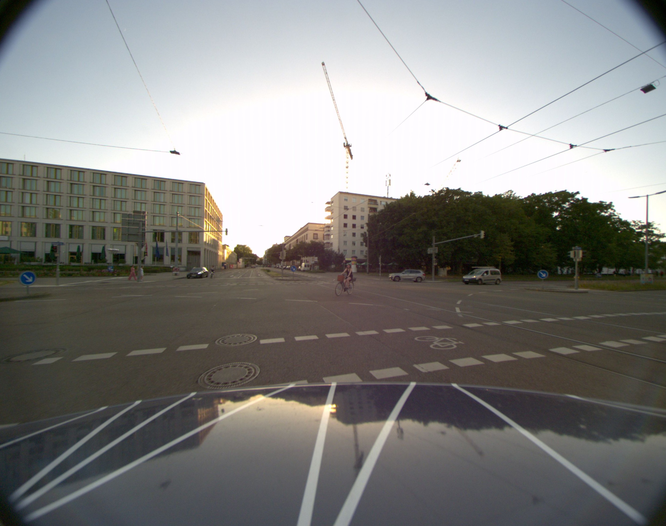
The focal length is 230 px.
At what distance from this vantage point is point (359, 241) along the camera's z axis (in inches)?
2925

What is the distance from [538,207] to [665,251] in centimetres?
4298

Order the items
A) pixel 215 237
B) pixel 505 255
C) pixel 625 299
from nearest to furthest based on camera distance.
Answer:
pixel 625 299
pixel 505 255
pixel 215 237

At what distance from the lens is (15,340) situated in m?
5.25

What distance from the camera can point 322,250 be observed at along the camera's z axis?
64289 millimetres

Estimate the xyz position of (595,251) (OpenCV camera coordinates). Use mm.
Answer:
(59051, -3243, 52897)

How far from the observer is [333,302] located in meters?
10.5

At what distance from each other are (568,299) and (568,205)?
4942cm

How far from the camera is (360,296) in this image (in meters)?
13.3

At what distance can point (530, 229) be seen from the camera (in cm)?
4026

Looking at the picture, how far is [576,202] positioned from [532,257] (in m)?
19.9

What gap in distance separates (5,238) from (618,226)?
467 ft

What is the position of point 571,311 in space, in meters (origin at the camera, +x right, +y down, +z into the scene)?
(9.48, 1.84, 9.35)

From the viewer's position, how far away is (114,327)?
6249 millimetres

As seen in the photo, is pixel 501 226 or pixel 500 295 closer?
pixel 500 295

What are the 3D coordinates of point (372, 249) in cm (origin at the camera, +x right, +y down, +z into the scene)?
(819, -350, 4948)

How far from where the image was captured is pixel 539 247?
45.8 metres

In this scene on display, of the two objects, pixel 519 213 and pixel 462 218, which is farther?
pixel 519 213

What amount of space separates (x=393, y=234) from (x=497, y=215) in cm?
1803

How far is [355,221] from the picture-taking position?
7394 centimetres

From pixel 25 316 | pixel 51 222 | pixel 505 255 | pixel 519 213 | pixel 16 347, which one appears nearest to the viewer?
pixel 16 347

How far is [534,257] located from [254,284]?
48009 millimetres
